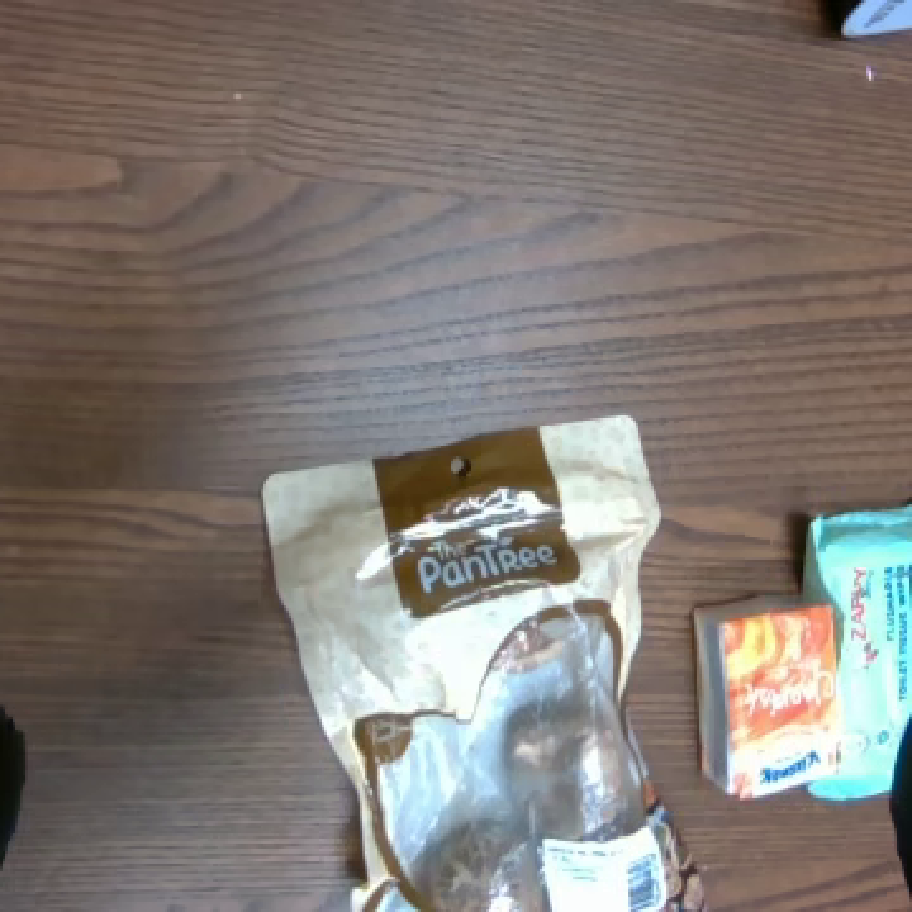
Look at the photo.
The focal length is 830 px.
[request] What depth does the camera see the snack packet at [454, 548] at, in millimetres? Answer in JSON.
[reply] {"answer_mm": 310}
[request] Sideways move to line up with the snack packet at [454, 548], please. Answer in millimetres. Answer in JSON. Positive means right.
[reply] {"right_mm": 5}
